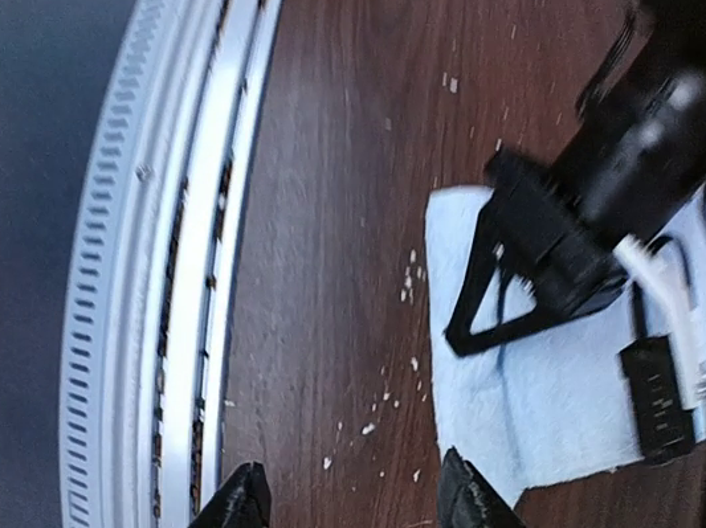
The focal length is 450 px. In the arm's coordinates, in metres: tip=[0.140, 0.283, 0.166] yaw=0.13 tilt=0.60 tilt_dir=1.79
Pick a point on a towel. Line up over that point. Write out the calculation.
Towel: at (553, 405)
Going straight down, the gripper lands at: (372, 391)
Offset right in the image ≈ 0.103 m
Offset up in the image ≈ -0.013 m
Image right, in the arm's axes = (cos(yaw), sin(yaw)) = (cos(0.13), sin(0.13)) = (0.992, 0.130)
Image up, in the arm's axes = (-sin(yaw), cos(yaw)) = (-0.130, 0.992)
Move = offset right * image right + offset up * image up = 0.103 * (0.992, 0.130) + (-0.013) * (-0.130, 0.992) = (0.104, 0.000) m
Goal = tip + move = (0.140, 0.283) + (0.104, 0.000) = (0.244, 0.283) m
Length of the move = sqrt(0.104^2 + 0.000^2) = 0.104 m
Lined up before the move (within 0.02 m)? 0.104 >= 0.02, so no
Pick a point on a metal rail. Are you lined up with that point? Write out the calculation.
Metal rail: at (168, 261)
Going straight down, the gripper lands at: (372, 391)
Offset right in the image ≈ -0.129 m
Offset up in the image ≈ 0.079 m
Image right, in the arm's axes = (cos(yaw), sin(yaw)) = (cos(0.13), sin(0.13)) = (0.992, 0.130)
Image up, in the arm's axes = (-sin(yaw), cos(yaw)) = (-0.130, 0.992)
Move = offset right * image right + offset up * image up = -0.129 * (0.992, 0.130) + 0.079 * (-0.130, 0.992) = (-0.138, 0.062) m
Goal = tip + move = (0.140, 0.283) + (-0.138, 0.062) = (0.002, 0.345) m
Length of the move = sqrt((-0.138)^2 + 0.062^2) = 0.151 m
Lined up (within 0.02 m)? 0.151 >= 0.02, so no
